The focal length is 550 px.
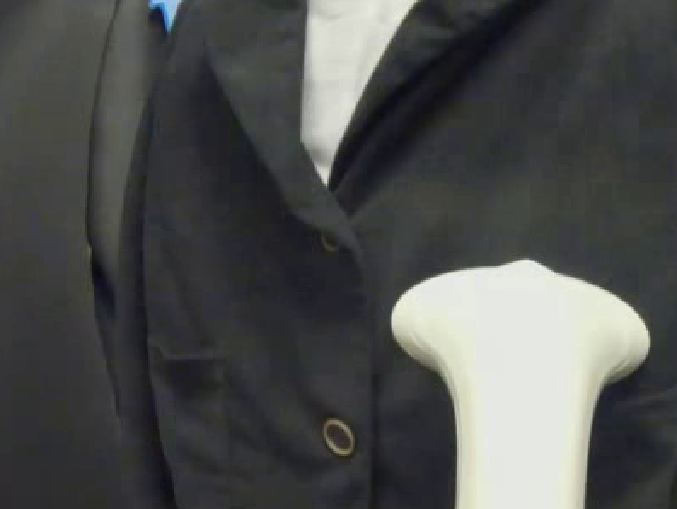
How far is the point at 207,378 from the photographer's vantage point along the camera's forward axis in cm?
35.0

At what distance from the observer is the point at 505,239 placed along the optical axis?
0.256 metres

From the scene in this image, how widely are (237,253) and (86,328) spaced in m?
0.753

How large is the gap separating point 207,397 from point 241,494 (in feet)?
0.251

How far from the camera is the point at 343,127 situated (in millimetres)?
320

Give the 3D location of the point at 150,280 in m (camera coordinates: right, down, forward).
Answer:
(-0.140, 0.013, 0.391)

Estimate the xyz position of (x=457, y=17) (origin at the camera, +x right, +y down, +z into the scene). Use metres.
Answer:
(0.049, -0.148, 0.264)

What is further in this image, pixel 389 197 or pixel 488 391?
pixel 389 197

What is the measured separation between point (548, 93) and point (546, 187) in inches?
2.33

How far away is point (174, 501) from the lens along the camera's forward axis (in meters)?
0.426

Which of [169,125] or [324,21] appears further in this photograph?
[169,125]

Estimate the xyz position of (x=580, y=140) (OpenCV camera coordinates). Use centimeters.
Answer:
(11.1, -6.9, 24.7)

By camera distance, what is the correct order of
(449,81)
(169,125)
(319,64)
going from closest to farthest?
(449,81) → (319,64) → (169,125)

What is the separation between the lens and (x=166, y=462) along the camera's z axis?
42.2 cm

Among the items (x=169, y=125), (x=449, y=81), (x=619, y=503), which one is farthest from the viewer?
(x=169, y=125)

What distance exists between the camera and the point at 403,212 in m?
0.285

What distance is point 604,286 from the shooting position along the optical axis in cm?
23.2

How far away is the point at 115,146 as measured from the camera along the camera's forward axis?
96.2 centimetres

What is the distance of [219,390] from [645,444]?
10.20 inches

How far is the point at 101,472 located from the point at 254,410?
2.725 feet

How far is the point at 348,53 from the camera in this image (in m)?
0.325

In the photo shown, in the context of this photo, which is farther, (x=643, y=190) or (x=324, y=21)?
(x=324, y=21)

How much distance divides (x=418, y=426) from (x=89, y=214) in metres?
0.896
